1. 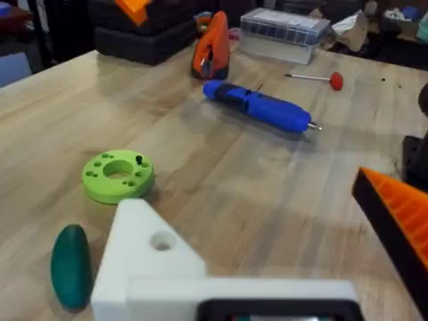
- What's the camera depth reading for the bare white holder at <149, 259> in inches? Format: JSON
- {"answer_in": 5.0}
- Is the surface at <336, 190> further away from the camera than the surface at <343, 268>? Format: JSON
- {"answer": true}
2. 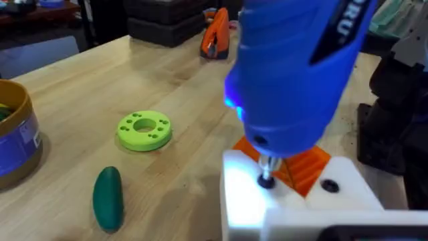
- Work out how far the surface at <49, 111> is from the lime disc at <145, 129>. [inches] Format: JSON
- {"answer_in": 7.4}
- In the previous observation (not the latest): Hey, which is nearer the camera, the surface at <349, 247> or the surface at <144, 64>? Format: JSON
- {"answer": "surface at <349, 247>"}
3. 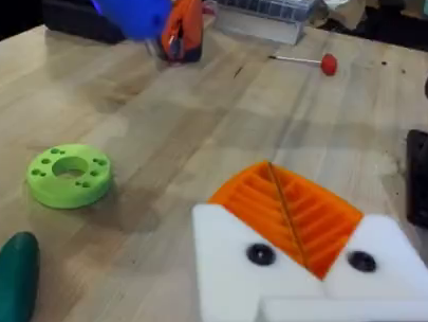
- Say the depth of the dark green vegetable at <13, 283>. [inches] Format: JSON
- {"answer_in": 10.7}
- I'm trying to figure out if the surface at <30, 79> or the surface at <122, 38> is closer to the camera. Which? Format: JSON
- {"answer": "surface at <30, 79>"}
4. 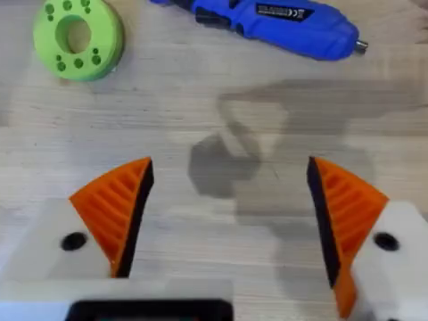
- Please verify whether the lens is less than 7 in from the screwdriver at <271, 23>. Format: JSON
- {"answer": false}
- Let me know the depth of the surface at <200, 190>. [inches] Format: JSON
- {"answer_in": 14.1}
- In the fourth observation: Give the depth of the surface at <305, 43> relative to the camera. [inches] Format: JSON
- {"answer_in": 11.6}
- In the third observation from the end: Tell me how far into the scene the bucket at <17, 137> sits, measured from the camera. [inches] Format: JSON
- {"answer_in": 11.6}
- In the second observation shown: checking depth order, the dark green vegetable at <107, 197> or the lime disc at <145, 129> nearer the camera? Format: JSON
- {"answer": "dark green vegetable"}
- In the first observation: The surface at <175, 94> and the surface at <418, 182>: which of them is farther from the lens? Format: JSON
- {"answer": "surface at <175, 94>"}
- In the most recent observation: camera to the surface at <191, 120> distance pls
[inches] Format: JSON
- {"answer_in": 13.7}
